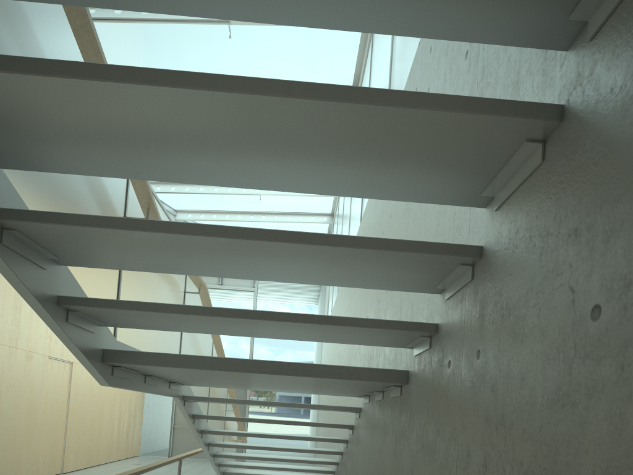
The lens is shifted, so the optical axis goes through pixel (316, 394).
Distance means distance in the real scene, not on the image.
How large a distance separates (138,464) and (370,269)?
11.3 m

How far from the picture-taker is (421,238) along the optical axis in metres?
2.55

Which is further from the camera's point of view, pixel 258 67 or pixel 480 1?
pixel 258 67

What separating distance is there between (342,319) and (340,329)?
94 millimetres

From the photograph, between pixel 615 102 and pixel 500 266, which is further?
pixel 500 266

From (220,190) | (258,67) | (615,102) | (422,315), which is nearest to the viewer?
(615,102)

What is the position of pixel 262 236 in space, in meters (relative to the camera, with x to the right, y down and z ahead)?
(-0.17, -0.49, 1.61)

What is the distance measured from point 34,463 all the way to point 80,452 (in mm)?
1798

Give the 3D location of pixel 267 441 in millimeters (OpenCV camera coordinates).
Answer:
(-1325, 1269, 14336)

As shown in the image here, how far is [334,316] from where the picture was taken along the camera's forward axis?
6.89ft

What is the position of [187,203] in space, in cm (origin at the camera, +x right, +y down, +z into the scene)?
(-302, -448, 1231)

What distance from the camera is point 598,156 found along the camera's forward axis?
100 cm

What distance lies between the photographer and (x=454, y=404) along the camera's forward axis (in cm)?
182

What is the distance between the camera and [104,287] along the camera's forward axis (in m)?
2.60

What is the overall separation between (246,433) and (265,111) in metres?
4.35

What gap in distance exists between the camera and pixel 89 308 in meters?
2.10

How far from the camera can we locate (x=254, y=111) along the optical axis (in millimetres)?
1199

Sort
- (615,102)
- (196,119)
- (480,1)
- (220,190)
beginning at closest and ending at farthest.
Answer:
(615,102)
(480,1)
(196,119)
(220,190)

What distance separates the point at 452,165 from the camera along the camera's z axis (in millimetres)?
1386

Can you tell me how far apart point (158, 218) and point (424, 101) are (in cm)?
210

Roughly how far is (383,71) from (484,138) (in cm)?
431

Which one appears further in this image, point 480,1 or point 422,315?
point 422,315

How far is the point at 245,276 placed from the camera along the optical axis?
6.68 ft
